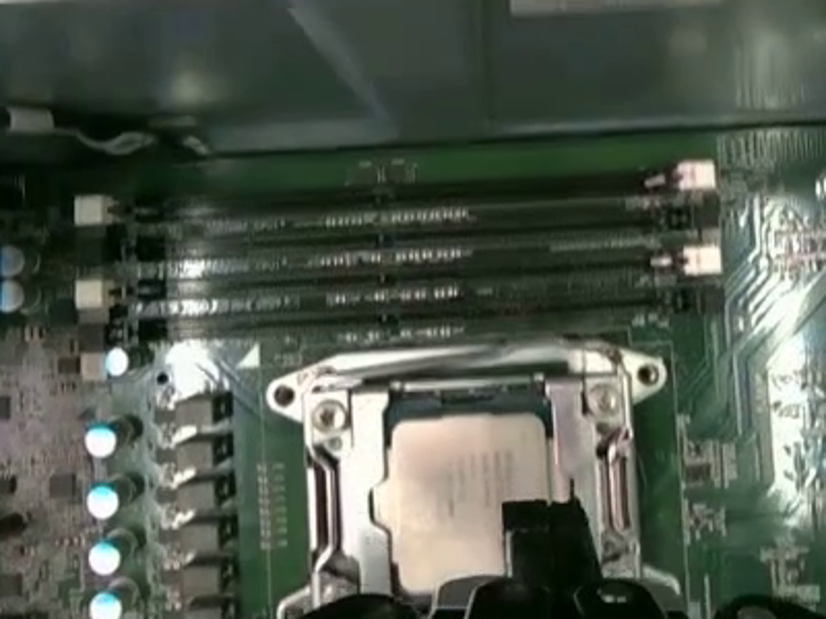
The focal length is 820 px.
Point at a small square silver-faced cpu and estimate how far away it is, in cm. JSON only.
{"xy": [426, 438], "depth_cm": 20.4}
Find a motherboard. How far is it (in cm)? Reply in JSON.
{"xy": [91, 432], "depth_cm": 20.2}
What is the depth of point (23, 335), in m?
0.211
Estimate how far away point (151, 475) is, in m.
0.210
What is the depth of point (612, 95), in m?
0.176
